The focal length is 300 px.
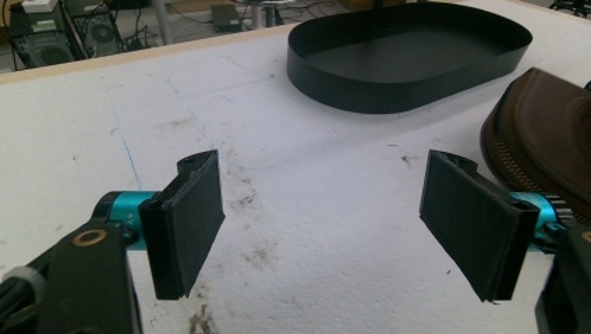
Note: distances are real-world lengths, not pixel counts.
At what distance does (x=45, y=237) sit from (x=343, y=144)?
18.8cm

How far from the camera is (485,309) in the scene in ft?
0.458

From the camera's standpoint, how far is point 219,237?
0.530 feet

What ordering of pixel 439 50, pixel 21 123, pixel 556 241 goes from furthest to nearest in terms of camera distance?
pixel 439 50 > pixel 21 123 > pixel 556 241

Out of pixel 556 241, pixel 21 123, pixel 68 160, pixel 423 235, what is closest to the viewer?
pixel 556 241

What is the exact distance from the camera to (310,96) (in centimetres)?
26.7

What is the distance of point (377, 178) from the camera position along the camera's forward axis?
199 millimetres

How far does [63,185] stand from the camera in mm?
183

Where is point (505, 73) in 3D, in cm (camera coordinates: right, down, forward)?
(22.6, -10.0, 32.0)

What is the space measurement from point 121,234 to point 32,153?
197mm

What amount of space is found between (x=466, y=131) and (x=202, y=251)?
0.235 metres

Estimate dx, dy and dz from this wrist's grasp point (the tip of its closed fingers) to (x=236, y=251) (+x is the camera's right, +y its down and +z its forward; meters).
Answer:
(-0.041, 0.037, 0.044)

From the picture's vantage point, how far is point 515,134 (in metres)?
0.178

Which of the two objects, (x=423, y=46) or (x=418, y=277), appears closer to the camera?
(x=418, y=277)

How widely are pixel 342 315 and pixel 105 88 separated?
0.883 feet

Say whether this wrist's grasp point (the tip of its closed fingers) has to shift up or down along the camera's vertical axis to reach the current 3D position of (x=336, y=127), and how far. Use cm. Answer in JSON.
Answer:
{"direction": "up", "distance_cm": 3.7}

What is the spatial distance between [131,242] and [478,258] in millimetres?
89

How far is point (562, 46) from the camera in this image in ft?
1.312

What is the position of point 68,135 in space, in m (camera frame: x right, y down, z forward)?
(-0.164, -0.022, 0.218)

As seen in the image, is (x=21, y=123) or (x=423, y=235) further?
(x=21, y=123)

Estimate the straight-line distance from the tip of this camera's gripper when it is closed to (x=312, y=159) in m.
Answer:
0.099

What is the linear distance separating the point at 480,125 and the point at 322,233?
7.01 inches

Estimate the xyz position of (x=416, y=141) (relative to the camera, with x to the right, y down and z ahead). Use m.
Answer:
(0.094, -0.019, 0.232)

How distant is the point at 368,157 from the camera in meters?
0.215

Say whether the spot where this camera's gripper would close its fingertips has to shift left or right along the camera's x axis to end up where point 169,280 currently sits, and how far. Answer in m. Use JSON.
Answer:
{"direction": "left", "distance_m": 0.041}

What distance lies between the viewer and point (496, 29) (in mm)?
372

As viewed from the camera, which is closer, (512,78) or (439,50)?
(512,78)
